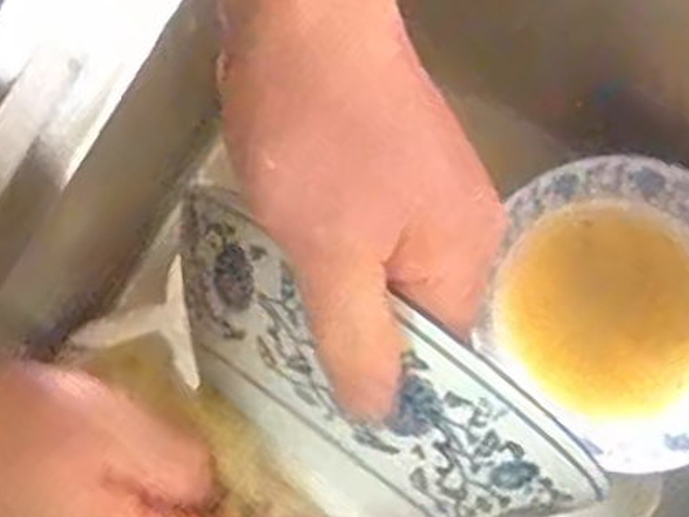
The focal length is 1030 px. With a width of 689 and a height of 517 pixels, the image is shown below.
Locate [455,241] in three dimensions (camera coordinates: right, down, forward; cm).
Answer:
(3.2, -0.4, 30.4)

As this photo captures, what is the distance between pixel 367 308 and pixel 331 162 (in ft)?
0.146

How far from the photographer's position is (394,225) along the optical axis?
0.302m

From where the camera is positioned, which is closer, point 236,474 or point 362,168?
point 362,168

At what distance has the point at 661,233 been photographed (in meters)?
0.710

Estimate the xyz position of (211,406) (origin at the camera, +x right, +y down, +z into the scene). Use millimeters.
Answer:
(-48, 53, 364)

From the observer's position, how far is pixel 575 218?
0.718m

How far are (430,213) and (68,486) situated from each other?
147 mm

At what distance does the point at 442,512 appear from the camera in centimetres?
36.3

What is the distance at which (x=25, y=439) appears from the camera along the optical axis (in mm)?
336

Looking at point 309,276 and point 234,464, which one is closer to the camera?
point 309,276

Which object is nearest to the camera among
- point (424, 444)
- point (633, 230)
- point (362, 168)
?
point (362, 168)

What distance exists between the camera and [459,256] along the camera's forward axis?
30.5cm

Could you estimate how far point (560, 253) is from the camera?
2.339ft

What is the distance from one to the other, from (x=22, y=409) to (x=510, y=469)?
16.4 cm

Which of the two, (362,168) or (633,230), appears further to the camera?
(633,230)

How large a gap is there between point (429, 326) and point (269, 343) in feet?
0.189

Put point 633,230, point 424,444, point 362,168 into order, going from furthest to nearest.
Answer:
1. point 633,230
2. point 424,444
3. point 362,168

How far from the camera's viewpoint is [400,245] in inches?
11.96

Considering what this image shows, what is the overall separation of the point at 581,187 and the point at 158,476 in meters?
0.453

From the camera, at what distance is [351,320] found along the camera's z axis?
12.18 inches

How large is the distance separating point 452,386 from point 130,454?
0.361ft

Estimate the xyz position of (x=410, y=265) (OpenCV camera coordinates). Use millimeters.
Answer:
(19, 2, 307)
